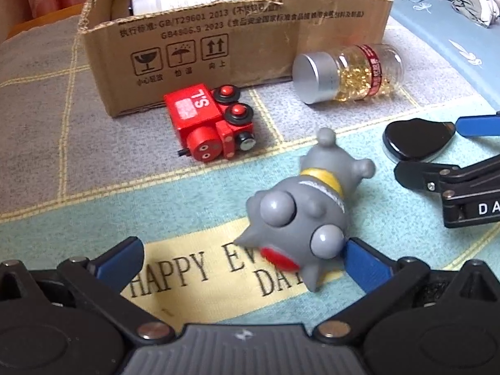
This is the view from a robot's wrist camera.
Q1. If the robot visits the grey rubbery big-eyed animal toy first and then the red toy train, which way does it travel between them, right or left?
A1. left

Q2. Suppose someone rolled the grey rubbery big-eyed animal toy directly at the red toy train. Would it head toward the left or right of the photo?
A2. left

